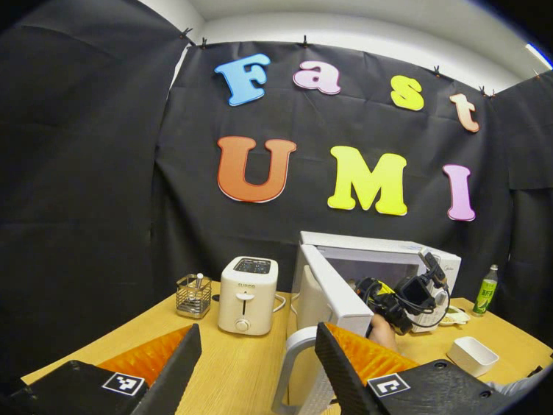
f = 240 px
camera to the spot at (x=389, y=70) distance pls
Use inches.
Its depth is about 35.4 inches.
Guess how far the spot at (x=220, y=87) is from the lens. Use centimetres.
90.7 centimetres from the camera.
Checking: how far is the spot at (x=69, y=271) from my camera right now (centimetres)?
49.0 centimetres.
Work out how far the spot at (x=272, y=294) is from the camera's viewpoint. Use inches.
The camera is 17.3 inches from the spot at (x=272, y=294).
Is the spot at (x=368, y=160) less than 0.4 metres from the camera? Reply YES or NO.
NO.
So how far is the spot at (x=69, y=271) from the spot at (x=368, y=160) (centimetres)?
Approximately 117.1 centimetres.
